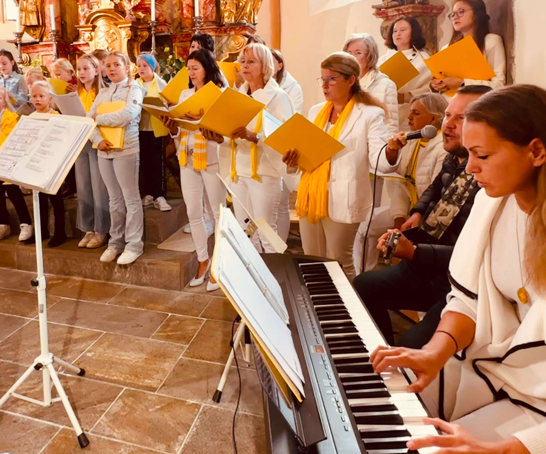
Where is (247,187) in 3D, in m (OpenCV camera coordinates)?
(-0.17, -0.26, 3.44)

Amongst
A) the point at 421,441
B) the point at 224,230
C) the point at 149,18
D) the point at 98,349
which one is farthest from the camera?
the point at 149,18

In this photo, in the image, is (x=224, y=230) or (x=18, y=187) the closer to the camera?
(x=224, y=230)

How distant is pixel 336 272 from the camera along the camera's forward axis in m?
2.16

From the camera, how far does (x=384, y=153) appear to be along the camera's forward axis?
301cm

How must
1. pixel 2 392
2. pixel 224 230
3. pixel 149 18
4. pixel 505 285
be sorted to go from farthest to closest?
pixel 149 18 > pixel 2 392 > pixel 505 285 > pixel 224 230

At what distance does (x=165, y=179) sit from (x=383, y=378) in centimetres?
479

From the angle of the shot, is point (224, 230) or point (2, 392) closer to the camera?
point (224, 230)

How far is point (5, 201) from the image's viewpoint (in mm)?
4787

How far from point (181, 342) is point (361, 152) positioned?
1.53 m

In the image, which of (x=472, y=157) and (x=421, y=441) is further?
(x=472, y=157)

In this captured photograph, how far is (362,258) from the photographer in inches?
128

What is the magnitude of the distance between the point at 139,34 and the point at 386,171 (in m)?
5.90

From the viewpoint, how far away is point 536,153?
1.33 m

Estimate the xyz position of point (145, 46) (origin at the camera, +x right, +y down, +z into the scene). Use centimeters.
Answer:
(-195, -274, 788)

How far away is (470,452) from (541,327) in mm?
443

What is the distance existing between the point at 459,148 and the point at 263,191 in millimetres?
1302

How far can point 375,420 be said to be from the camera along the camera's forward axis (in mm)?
1199

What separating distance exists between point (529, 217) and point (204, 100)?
2.15 metres

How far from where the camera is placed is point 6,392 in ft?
8.10

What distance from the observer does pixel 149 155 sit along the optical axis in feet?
17.5

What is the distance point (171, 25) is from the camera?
25.9 feet

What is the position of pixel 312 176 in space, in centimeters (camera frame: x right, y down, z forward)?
(22, -29, 309)
